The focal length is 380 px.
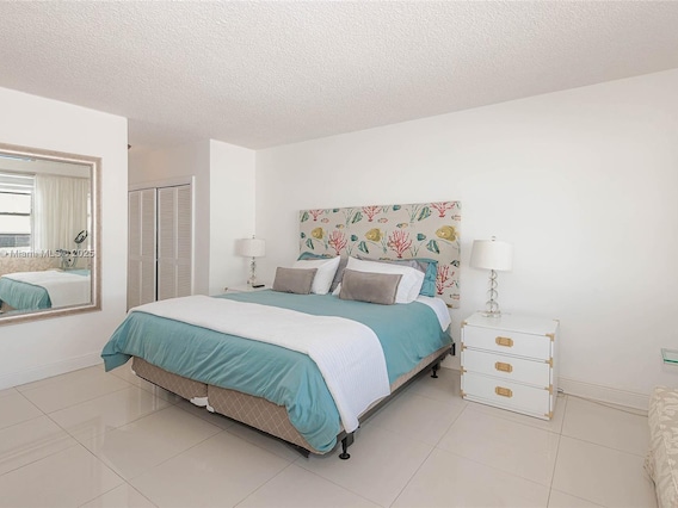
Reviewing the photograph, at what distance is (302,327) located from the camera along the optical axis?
2.28 metres

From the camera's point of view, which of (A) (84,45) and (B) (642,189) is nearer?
(A) (84,45)

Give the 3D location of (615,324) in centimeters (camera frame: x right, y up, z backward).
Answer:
(206, -53, -293)

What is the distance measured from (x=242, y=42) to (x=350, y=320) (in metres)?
1.84

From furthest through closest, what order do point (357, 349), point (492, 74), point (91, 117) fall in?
1. point (91, 117)
2. point (492, 74)
3. point (357, 349)

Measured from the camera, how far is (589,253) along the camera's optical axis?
3.00m

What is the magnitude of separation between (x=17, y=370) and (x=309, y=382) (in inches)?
110

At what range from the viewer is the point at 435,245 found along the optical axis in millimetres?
3679

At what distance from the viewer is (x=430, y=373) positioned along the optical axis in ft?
11.4

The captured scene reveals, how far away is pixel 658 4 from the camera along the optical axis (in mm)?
1975

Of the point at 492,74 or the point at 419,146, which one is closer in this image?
the point at 492,74

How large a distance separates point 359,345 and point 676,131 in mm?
2662

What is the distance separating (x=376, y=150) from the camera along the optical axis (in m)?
4.06

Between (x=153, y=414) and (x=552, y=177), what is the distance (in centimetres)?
352

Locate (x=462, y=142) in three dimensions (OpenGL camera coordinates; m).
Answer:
(1.13, 1.02, -3.54)

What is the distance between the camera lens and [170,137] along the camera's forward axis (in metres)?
4.45

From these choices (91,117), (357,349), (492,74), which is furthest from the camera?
(91,117)

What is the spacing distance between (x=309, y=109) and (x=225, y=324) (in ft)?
7.00

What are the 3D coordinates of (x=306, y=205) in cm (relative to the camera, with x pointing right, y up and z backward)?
(-41, 59, -464)

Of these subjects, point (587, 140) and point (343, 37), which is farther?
point (587, 140)

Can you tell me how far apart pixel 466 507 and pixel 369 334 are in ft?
3.15

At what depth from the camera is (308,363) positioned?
1.92 m

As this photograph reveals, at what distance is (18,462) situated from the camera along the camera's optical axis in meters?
2.01
